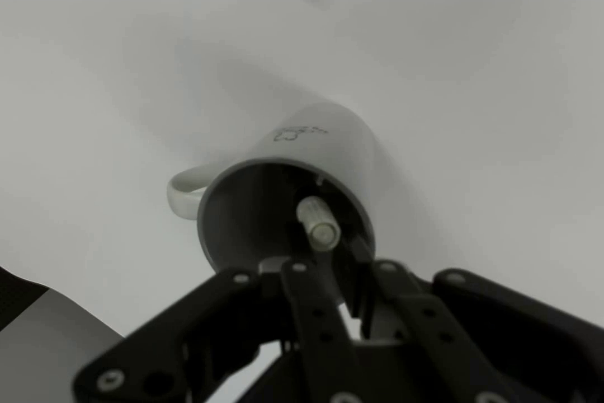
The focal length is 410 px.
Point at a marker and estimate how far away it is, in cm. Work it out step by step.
Location: (318, 220)
Endpoints: (304, 231), (334, 217)
Apparent size = √((334 - 304)² + (231 - 217)²) = 33 px
True size ≈ 1.4 cm
Depth = focal length · true size / apparent size = 410 · 1.4 / 33 = 17.4 cm
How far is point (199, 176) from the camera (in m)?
0.259
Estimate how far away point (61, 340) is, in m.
0.842
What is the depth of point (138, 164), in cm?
35.8
